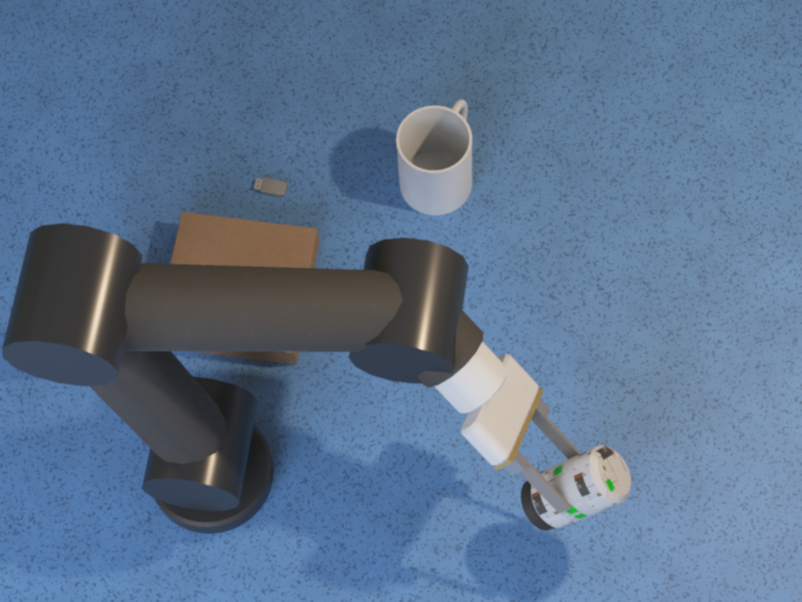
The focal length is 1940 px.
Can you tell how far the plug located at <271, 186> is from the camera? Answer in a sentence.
It's 2.36 m away.
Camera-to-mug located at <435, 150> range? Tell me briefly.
Estimated at 2.37 m.
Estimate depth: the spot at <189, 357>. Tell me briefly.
Roughly 2.28 m from the viewpoint.
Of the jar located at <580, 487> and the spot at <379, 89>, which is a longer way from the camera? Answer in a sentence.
The more distant is the spot at <379, 89>.
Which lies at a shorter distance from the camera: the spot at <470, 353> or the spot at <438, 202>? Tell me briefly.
The spot at <470, 353>, I think.
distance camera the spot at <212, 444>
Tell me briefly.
Around 2.06 m.
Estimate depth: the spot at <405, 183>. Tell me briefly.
About 2.31 m from the camera.
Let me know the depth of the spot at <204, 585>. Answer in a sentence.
Its depth is about 2.17 m.
